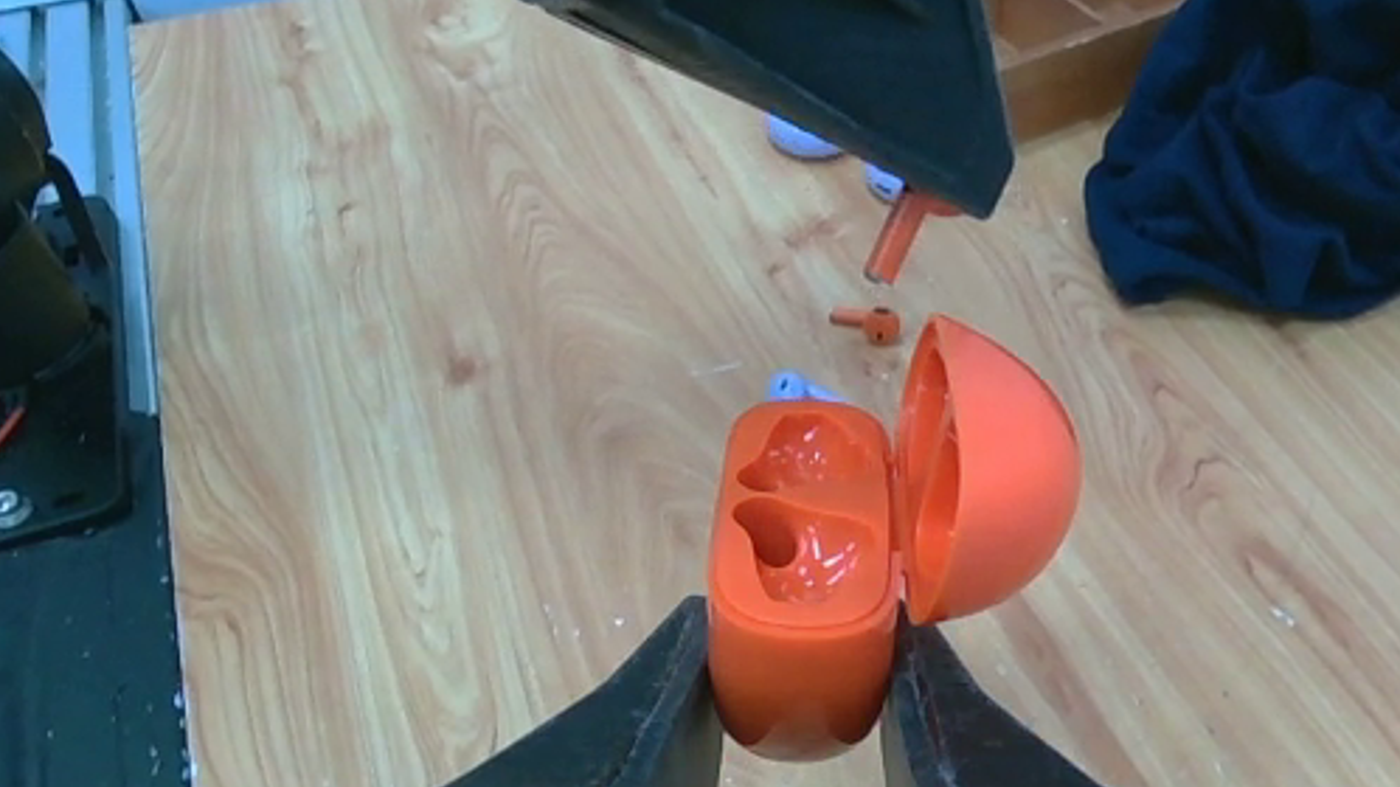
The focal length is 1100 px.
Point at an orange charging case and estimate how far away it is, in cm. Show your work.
Location: (844, 521)
Opposite edges: (709, 666), (1025, 366)
Span in the image = √((1025 - 709)² + (666 - 366)²) = 436 px
Actual span ≈ 4.6 cm
Distance = focal length × actual span / span in the image = 1100 × 4.6 / 436 = 11.6 cm
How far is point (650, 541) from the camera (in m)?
0.40
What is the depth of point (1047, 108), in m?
0.54
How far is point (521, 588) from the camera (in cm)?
38.4
